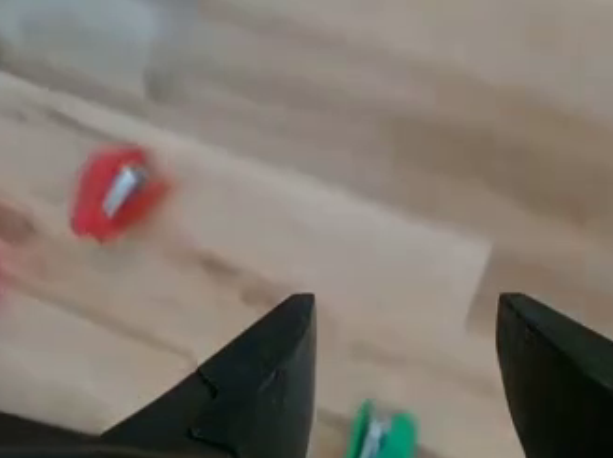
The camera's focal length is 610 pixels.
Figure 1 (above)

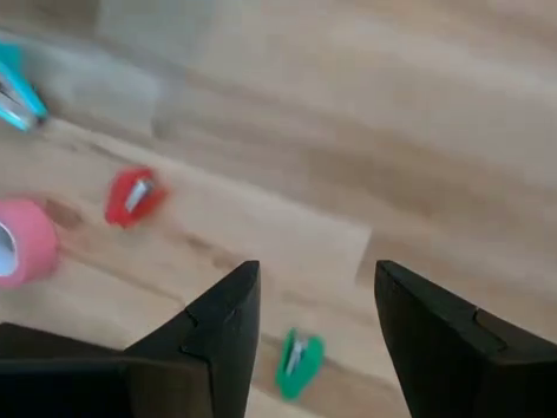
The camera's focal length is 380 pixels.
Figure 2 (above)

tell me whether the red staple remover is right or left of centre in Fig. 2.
left
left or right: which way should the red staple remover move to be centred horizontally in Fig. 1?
right
